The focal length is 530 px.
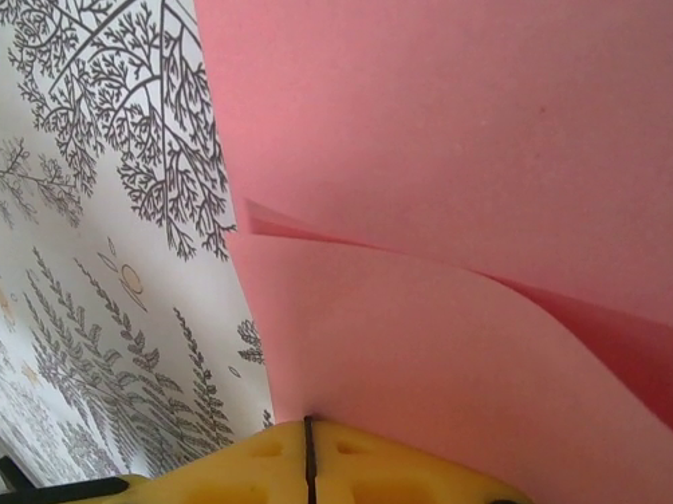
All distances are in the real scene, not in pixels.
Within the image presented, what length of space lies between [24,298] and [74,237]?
0.07 metres

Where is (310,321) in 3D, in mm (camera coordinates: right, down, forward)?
(-4, 10, 79)

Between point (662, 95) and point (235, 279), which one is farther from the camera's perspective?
point (235, 279)

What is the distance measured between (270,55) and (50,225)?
0.332 feet

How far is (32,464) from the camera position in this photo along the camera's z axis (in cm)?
34.4

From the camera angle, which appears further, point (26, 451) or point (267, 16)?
point (26, 451)

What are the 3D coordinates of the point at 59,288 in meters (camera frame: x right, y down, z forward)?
(-0.083, 0.011, 0.152)

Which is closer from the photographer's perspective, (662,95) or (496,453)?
(662,95)

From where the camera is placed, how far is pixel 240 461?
73 millimetres

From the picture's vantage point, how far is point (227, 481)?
69 millimetres

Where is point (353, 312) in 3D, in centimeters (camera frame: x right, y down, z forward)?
(0.2, 0.8, 7.3)

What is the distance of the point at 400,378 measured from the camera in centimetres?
7.3

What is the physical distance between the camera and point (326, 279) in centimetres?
7.3

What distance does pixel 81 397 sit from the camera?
0.19m

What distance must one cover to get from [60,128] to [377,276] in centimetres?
8.1

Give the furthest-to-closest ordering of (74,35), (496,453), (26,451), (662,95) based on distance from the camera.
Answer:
(26,451)
(74,35)
(496,453)
(662,95)

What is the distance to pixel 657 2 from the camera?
0.04 metres

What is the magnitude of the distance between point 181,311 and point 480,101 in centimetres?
7.8

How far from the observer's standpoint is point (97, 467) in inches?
8.70

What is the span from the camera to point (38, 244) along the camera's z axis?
0.15m

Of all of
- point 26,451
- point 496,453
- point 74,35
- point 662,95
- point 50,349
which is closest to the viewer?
point 662,95

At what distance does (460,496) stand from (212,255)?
5.4 cm

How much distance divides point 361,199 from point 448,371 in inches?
0.95
